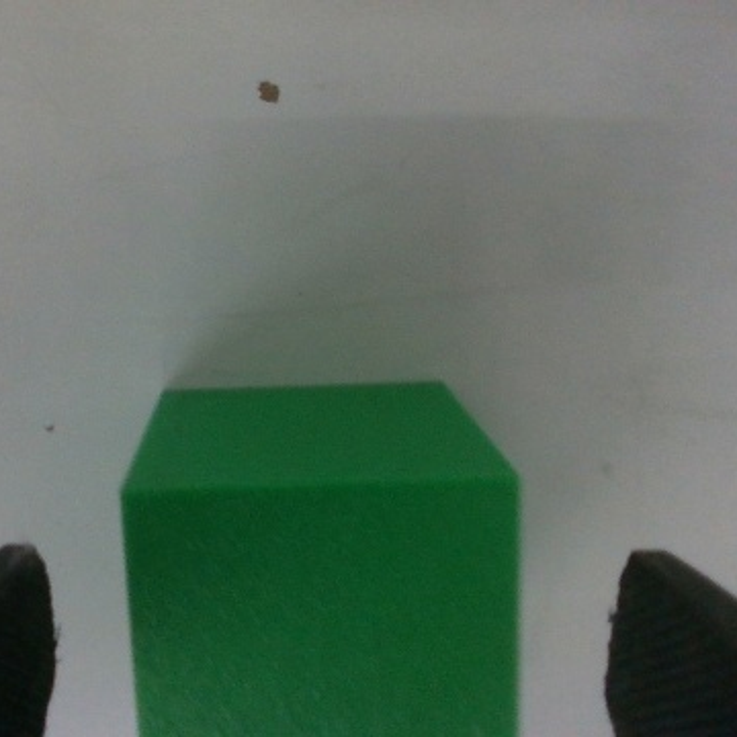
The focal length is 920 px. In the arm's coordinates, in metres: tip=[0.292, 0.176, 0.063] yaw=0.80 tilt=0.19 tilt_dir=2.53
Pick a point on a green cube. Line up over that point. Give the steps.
Green cube: at (320, 553)
Going straight down, the gripper lands at: (334, 609)
Error right in the picture: about -0.002 m
Error up in the picture: about 0.008 m
Picture right, in the arm's axes = (cos(yaw), sin(yaw)) = (cos(0.80), sin(0.80)) = (0.697, 0.717)
Picture up, in the arm's axes = (-sin(yaw), cos(yaw)) = (-0.717, 0.697)
Move = error right * picture right + error up * picture up = -0.002 * (0.697, 0.717) + 0.008 * (-0.717, 0.697) = (-0.007, 0.004) m
New position = tip + move = (0.292, 0.176) + (-0.007, 0.004) = (0.285, 0.180) m
Distance to move = sqrt((-0.007)^2 + 0.004^2) = 0.008 m
Lined up before the move (within 0.02 m)? 0.008 < 0.02, so yes
